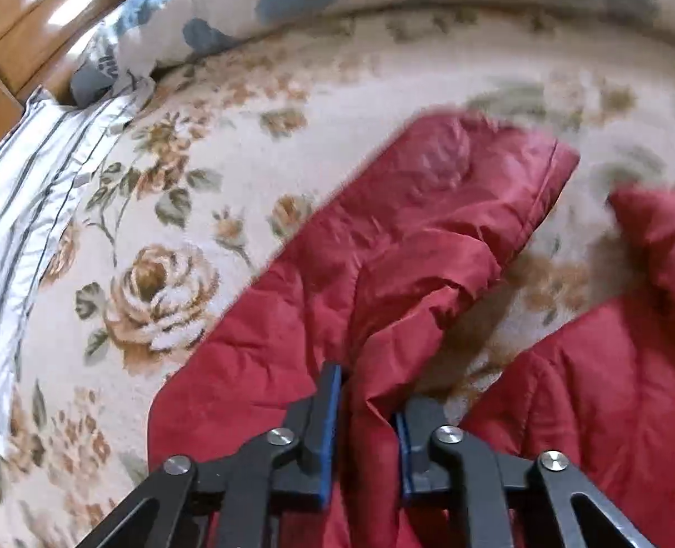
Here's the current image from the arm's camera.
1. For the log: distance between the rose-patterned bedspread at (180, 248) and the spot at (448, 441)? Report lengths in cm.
24.3 centimetres
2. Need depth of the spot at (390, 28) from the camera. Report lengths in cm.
32.8 centimetres
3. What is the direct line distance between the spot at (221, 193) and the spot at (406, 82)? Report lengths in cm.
18.5 centimetres
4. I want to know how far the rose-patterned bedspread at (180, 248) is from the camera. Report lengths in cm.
25.6 centimetres
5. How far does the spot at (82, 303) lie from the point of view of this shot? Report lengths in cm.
27.8 centimetres
